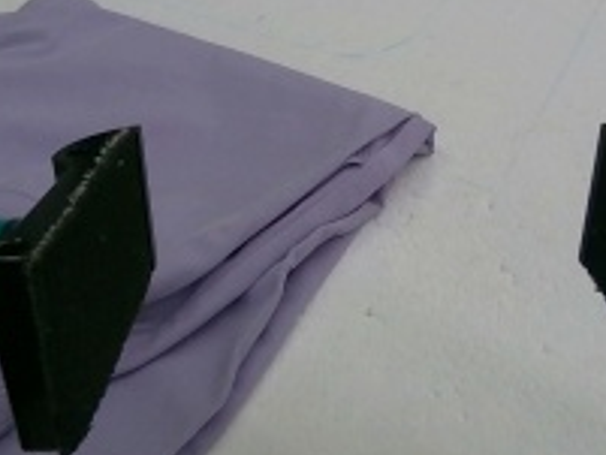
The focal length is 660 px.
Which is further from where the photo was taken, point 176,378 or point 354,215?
point 354,215

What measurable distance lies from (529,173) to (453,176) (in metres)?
0.028

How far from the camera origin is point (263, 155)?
0.781 feet

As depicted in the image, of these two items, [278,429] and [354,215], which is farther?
[354,215]

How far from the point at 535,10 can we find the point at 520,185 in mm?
131

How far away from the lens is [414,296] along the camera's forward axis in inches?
8.25

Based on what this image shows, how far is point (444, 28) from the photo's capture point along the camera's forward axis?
31.6 centimetres

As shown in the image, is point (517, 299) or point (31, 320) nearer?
point (31, 320)

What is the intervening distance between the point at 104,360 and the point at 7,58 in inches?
9.24

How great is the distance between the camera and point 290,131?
0.244 meters

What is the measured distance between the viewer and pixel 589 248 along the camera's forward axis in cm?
11.3

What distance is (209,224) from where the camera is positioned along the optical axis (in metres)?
0.219

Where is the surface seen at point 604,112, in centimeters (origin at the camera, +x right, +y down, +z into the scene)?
(12.5, -4.7, 26.7)

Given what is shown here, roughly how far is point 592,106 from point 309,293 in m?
0.151

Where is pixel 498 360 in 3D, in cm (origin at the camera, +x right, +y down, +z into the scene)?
(5.8, 3.9, 19.2)

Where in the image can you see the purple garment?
(52,146)

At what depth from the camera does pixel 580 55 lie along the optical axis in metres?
0.295

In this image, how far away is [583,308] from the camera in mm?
203
